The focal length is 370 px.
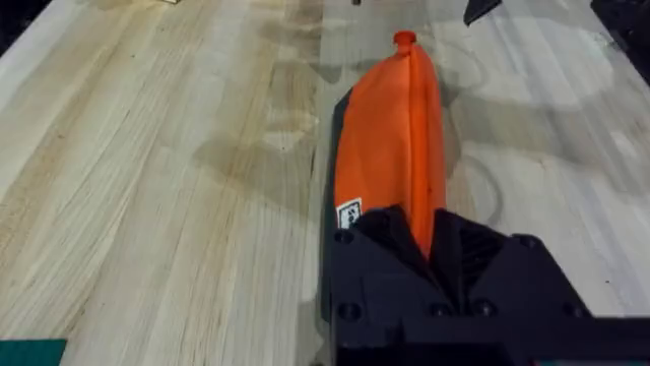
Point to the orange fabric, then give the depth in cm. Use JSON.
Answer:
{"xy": [395, 142], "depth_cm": 22.4}

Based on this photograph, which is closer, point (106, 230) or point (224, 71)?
point (106, 230)

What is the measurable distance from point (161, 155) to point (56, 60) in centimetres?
17.4

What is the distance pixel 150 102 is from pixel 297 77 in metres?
0.144

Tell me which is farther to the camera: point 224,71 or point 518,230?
point 224,71

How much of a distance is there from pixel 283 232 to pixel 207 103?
15.7 centimetres

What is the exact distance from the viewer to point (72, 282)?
0.799ft

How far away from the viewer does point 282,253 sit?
267 millimetres

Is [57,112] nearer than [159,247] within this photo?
No

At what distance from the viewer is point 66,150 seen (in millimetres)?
305

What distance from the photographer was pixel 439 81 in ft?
1.305

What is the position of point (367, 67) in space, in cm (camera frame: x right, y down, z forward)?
(4.9, -12.9, 40.2)

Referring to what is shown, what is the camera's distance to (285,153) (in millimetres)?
323

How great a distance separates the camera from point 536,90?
40.3 centimetres

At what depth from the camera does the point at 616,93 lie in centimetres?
41.4

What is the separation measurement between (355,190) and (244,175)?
0.358 feet

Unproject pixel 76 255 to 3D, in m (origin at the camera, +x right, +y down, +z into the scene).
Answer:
(-0.169, 0.047, 0.254)

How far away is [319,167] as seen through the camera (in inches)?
12.46
